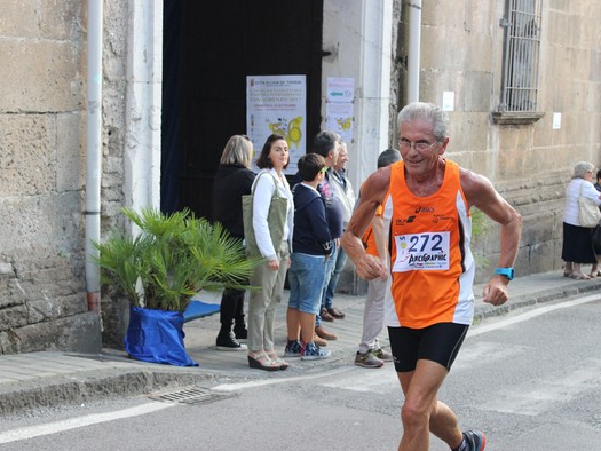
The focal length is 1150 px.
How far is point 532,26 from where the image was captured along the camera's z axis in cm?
1567

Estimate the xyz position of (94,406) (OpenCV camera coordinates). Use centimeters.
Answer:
(-128, 112, 713)

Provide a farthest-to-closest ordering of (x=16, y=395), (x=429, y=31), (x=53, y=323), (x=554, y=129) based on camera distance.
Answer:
(x=554, y=129), (x=429, y=31), (x=53, y=323), (x=16, y=395)

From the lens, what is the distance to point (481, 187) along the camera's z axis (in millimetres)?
5437

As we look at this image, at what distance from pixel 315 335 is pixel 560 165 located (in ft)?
27.6

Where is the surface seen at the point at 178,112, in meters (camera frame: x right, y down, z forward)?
(-1.45, -1.34, 13.63)

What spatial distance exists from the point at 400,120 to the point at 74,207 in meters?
3.93

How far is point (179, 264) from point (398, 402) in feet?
6.11

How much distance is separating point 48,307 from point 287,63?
5344mm

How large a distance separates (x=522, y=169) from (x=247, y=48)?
4769mm

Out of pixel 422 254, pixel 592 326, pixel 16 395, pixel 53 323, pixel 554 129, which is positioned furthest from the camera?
pixel 554 129

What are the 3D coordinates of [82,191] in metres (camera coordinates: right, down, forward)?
(-1.65, -0.26, 8.71)

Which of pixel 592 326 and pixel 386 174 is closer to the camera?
pixel 386 174

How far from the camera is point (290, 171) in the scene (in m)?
12.6

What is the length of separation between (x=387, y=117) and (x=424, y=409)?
7788 mm

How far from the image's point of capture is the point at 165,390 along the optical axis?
7737 mm

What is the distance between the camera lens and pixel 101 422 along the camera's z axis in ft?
22.0

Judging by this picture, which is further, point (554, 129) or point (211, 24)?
point (554, 129)

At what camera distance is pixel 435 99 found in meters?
13.5

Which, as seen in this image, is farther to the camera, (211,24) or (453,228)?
(211,24)

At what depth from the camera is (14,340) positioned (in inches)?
319

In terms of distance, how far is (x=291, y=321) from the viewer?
9.13 meters

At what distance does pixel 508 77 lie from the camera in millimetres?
15184
